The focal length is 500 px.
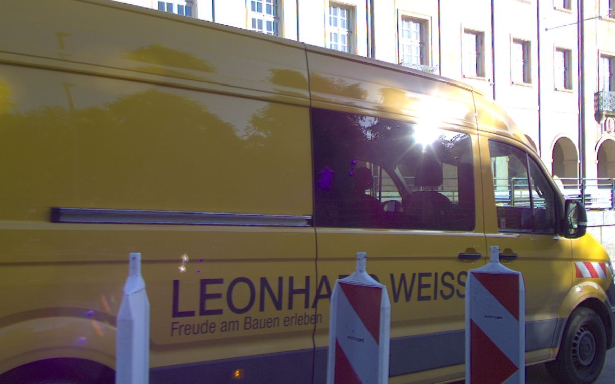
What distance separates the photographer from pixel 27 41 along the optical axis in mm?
2201

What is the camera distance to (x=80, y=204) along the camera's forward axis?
2.28 m

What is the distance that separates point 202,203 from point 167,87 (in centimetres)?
60

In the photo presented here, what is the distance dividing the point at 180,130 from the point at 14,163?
0.79 m

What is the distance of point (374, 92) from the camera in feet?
11.2

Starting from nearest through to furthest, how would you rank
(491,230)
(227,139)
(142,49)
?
(142,49) → (227,139) → (491,230)

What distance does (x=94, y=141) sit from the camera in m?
2.32

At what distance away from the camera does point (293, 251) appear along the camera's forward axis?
2.89 metres

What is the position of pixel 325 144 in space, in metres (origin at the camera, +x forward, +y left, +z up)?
(2.98, -0.10, 0.27)

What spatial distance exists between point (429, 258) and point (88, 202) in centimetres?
228

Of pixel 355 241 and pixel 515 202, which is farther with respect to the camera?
pixel 355 241

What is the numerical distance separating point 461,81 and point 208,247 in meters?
2.41

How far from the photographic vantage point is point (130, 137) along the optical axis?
95.3 inches

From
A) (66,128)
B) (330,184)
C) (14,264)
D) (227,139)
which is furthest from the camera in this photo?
(330,184)

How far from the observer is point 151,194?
2.46 m

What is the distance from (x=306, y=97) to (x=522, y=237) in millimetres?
2227

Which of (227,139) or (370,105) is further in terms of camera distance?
(370,105)

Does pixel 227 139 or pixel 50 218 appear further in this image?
pixel 227 139

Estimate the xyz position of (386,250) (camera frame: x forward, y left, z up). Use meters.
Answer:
(3.29, -0.51, -0.36)

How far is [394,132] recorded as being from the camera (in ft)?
11.1

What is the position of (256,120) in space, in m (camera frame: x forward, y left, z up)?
(2.86, 0.30, 0.39)

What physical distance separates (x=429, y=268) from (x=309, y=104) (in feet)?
4.54

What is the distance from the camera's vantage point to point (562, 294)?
4508 mm
